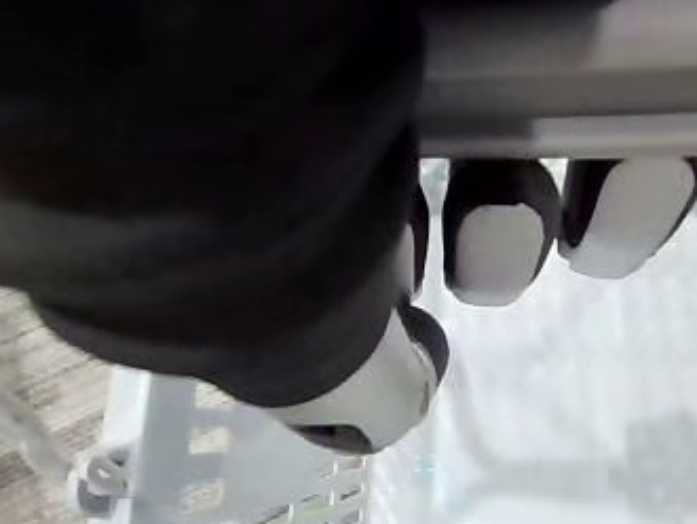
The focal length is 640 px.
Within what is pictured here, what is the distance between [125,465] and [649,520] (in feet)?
0.780

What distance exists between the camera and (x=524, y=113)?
0.211ft

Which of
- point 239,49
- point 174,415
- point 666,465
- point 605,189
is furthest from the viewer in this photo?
point 666,465

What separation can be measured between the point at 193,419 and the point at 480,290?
0.129m

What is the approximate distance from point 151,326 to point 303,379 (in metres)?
0.022

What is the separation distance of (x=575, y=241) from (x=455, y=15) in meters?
0.046

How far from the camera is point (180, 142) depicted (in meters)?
0.048

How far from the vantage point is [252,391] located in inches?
3.13

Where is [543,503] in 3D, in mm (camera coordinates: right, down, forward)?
(94, 116, 301)

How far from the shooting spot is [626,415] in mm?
300

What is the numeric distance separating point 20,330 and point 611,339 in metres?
0.675

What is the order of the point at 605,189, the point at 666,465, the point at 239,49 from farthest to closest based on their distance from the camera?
the point at 666,465 > the point at 605,189 > the point at 239,49

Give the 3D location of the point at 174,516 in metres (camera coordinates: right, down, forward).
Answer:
(-0.051, 0.075, 0.193)

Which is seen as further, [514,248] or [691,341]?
[691,341]

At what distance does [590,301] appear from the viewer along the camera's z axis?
0.313 meters

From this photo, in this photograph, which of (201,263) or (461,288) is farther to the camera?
(461,288)

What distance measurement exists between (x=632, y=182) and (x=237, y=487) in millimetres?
179

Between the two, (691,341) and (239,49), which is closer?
(239,49)

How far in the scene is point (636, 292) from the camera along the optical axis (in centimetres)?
30.9

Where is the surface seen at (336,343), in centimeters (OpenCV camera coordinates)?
(-0.1, 0.9, 7.4)

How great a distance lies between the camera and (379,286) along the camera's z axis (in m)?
0.072

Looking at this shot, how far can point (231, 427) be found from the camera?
0.218 meters

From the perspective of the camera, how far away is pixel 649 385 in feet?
0.987
